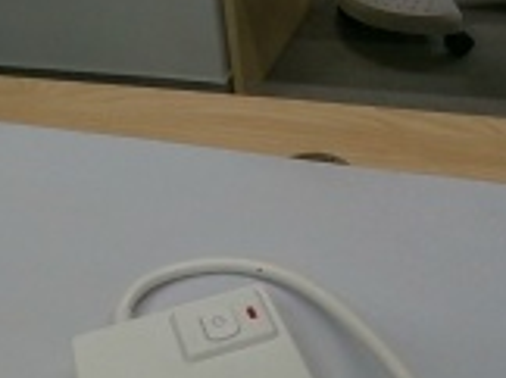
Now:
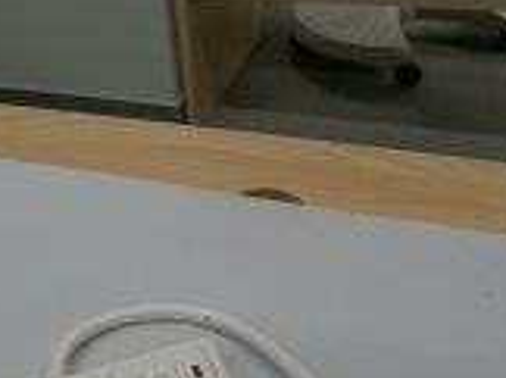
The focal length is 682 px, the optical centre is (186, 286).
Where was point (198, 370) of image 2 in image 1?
[252, 312]
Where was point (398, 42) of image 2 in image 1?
[448, 10]
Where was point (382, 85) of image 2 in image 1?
[432, 55]
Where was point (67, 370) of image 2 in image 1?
[132, 315]
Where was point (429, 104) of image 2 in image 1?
[481, 72]
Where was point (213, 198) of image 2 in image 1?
[264, 161]
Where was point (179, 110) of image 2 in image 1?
[227, 86]
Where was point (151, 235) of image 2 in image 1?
[205, 197]
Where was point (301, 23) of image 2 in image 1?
out of view
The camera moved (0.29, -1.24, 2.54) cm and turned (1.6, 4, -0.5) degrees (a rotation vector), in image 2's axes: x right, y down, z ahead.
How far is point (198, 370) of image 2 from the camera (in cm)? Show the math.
In image 1: (252, 312)
Lens distortion: small
With the camera's turn undone = (252, 312) rotated by (-1.6, -4, 0.5) degrees = (204, 331)
Disparity in y = 331 - 370 = -39 px
Pixels from centre = 331 - 286 = 45 px
Depth = (focal length * move down - pixels from centre * move ahead) / disparity = (682 * (-1.24) - 45 * 2.54) / (-39) = (-845.68 - 114.3) / (-39) = -959.98 / (-39) = 24.6 cm
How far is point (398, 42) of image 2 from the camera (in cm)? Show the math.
In image 1: (448, 10)
Lens distortion: small
With the camera's turn undone = (448, 10) rotated by (-1.6, -4, 0.5) degrees = (394, 40)
Disparity in x = 394 - 398 = -4 px, too small to triangulate
Depth ≈ 164.4 cm
